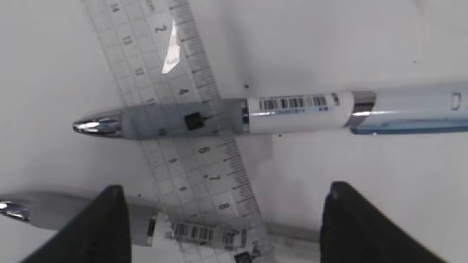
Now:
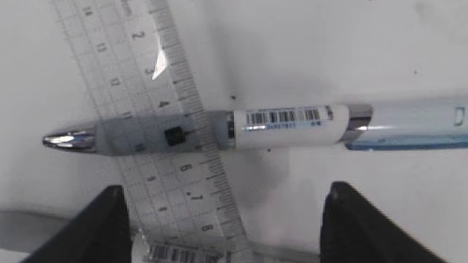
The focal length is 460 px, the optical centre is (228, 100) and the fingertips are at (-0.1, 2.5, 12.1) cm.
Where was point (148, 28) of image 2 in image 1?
[170, 22]
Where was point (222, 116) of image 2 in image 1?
[236, 102]
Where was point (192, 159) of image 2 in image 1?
[209, 142]
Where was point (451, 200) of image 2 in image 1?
[450, 182]
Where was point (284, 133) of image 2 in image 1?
[294, 119]
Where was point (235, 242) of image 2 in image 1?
[250, 220]
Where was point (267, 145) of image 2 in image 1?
[278, 130]
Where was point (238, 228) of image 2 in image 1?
[252, 206]
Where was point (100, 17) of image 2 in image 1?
[126, 13]
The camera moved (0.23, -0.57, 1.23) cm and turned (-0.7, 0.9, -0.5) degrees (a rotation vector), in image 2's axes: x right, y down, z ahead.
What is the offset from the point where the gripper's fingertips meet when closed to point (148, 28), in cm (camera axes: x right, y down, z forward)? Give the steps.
Same point in image 1: (170, 22)
Lens distortion: small
Corrected for the turn = (170, 22) rotated by (0.7, -0.9, 0.5) degrees = (163, 15)
Shift in x = 163 - 148 = 15 px
Pixels from centre = 163 - 228 = -65 px
Depth = (focal length * move right - pixels from centre * move ahead) / shift = (460 * 0.23 - (-65) * 1.23) / 15 = (105.8 - (-79.95)) / 15 = 185.75 / 15 = 12.4 cm
Right of the camera = (x - centre x) * depth / focal length = (148 - 228) * 12.4 / 460 = -2.2 cm
Down from the camera = (y - centre y) * depth / focal length = (28 - 100) * 12.4 / 460 = -1.9 cm
From the fingertips = (right, down, depth) - fingertips = (-2.2, -1.9, 12.4) - (-0.1, 2.5, 12.1) = (-2.1, -4.4, 0.3) cm
Between the fingers? no
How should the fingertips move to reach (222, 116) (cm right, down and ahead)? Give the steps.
Same point in image 1: (236, 102)
Lens distortion: small
Corrected for the turn = (236, 102) rotated by (0.7, -0.9, 0.5) degrees = (229, 96)
Shift in y = 96 - 116 = -20 px
Pixels from centre = 96 - 100 = -4 px
Depth = (focal length * move down - pixels from centre * move ahead) / shift = (460 * (-0.57) - (-4) * 1.23) / (-20) = (-262.2 - (-4.92)) / (-20) = -257.28 / (-20) = 12.9 cm
Right of the camera = (x - centre x) * depth / focal length = (222 - 228) * 12.9 / 460 = -0.2 cm
Down from the camera = (y - centre y) * depth / focal length = (116 - 100) * 12.9 / 460 = 0.4 cm
From the fingertips = (right, down, depth) - fingertips = (-0.2, 0.4, 12.9) - (-0.1, 2.5, 12.1) = (-0.1, -2.1, 0.8) cm
Between the fingers? no
